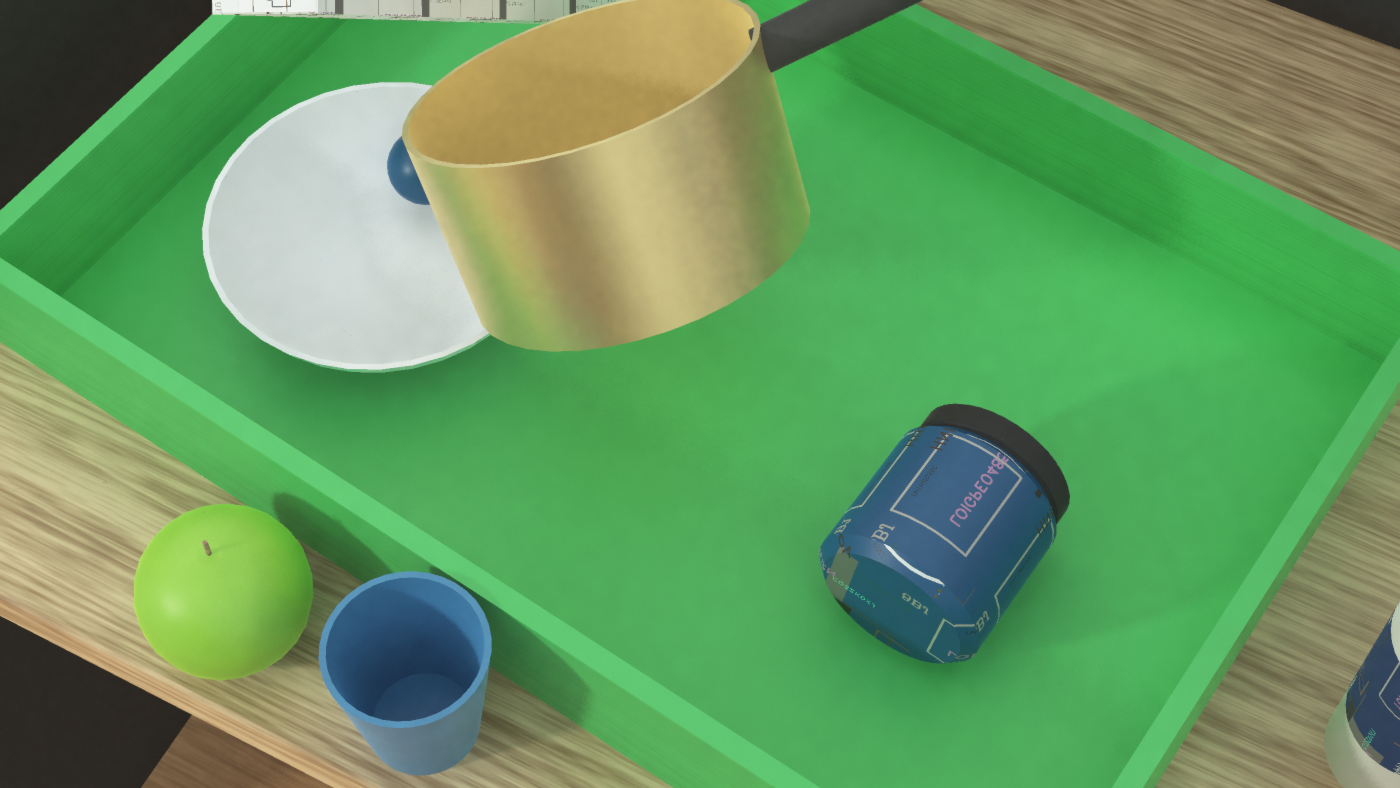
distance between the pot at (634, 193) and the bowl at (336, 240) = 27 cm
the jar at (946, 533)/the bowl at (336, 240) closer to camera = the jar
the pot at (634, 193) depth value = 95 cm
